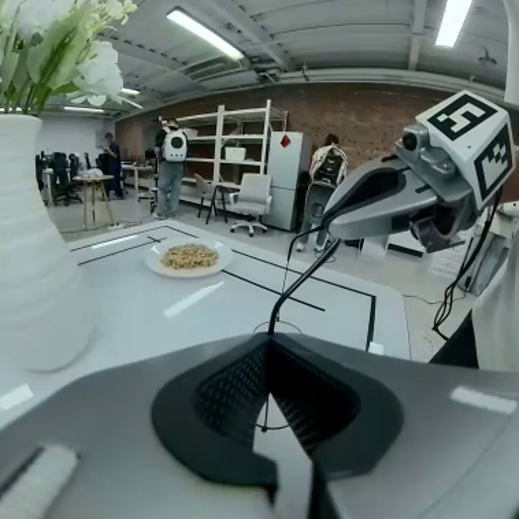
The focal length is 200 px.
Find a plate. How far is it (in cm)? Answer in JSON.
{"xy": [154, 258], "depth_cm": 32.5}
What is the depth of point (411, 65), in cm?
206.0
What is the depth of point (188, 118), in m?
3.739
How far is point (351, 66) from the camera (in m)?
2.803
